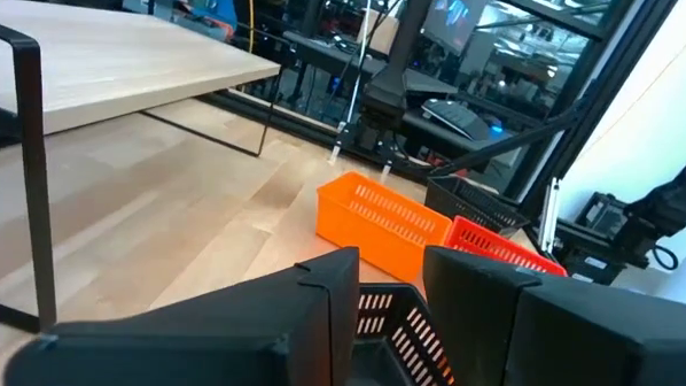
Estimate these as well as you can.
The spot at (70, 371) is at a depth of 3 cm.
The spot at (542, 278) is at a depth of 7 cm.
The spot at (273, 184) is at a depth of 54 cm.
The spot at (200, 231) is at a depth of 38 cm.
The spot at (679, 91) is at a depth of 141 cm.
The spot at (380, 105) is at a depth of 70 cm.
